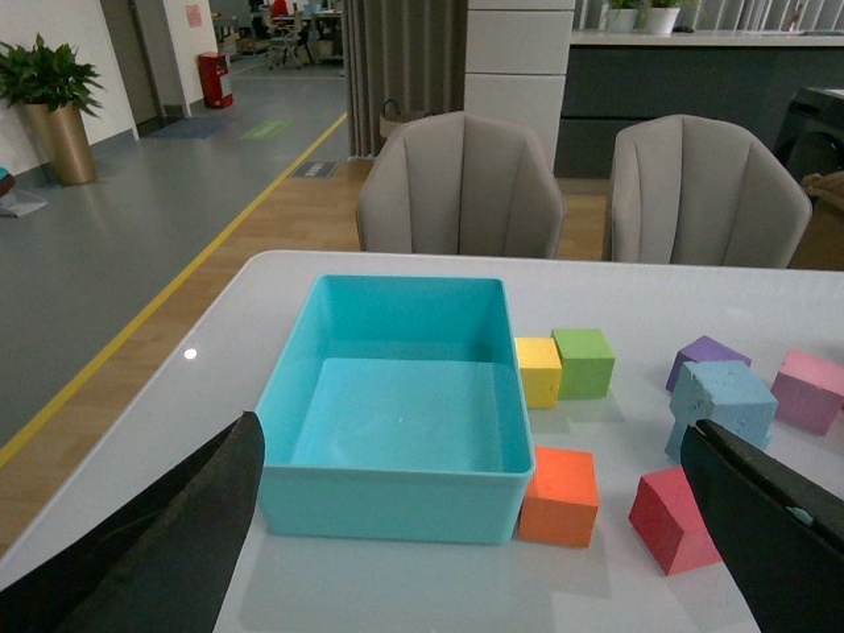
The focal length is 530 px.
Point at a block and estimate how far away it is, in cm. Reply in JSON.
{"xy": [561, 495], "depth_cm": 42.7}
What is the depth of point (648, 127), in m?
1.025
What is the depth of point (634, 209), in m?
1.033
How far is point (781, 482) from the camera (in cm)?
7.9
